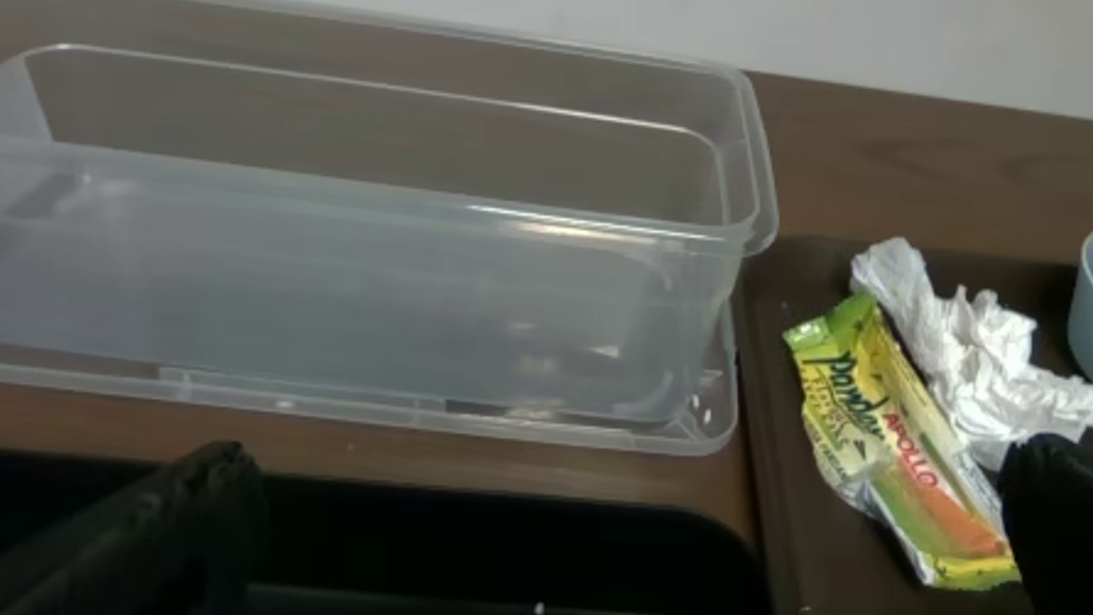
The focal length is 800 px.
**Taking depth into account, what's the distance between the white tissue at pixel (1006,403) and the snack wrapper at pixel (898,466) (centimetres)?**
~5.7cm

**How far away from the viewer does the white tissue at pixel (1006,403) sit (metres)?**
~0.316m

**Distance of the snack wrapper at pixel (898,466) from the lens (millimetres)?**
~296mm

